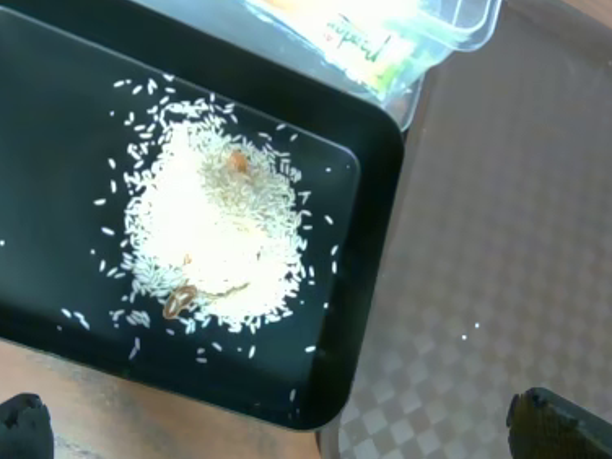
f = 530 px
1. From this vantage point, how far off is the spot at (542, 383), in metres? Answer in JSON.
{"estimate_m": 0.345}
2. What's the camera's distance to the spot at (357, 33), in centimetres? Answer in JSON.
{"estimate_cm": 34.5}
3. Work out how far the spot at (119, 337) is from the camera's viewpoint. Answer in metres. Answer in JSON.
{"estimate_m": 0.269}
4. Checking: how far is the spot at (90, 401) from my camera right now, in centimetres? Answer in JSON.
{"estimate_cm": 26.0}
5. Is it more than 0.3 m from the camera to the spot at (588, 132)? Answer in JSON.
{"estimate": true}
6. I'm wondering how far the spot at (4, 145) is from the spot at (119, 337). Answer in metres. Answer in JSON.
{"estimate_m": 0.122}
